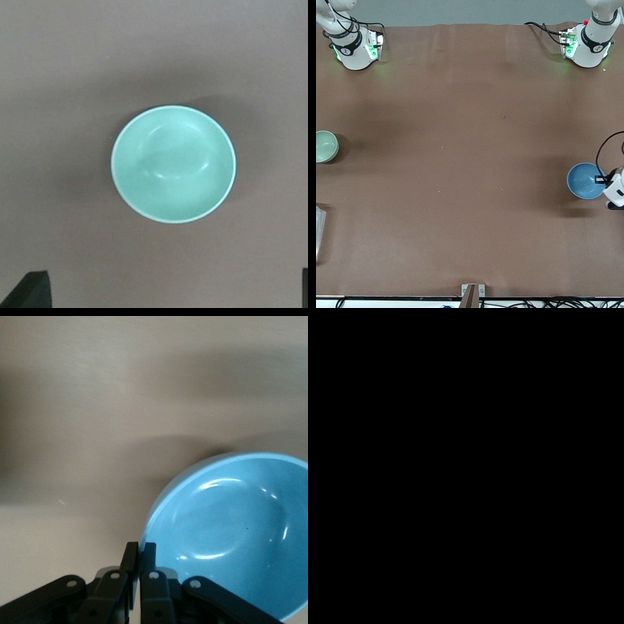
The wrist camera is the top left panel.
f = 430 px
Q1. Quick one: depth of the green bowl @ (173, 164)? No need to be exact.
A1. About 50 centimetres

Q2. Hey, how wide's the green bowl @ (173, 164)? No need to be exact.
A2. About 14 centimetres

